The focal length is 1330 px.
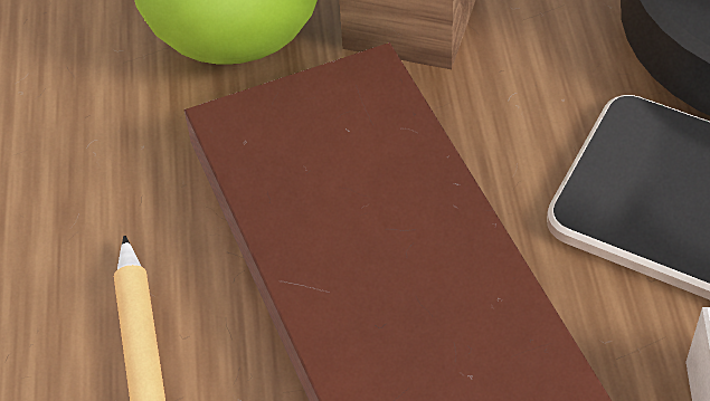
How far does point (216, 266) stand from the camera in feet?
1.615

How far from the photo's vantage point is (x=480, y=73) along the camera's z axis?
54.7 cm

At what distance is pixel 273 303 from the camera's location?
1.500ft

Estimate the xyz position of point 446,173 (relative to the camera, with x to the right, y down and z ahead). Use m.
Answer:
(0.034, -0.010, 0.488)

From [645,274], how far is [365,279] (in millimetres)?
104

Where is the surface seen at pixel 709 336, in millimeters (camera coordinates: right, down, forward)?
(113, 44, 423)

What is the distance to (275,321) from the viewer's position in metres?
0.468

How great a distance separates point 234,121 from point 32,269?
93 millimetres

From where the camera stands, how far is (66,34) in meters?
0.570

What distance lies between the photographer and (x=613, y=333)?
467mm

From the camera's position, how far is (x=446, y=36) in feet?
1.753

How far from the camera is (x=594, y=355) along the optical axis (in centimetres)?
46.2

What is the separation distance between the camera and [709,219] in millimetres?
486

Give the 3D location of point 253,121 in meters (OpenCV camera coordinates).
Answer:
(-0.039, -0.030, 0.508)
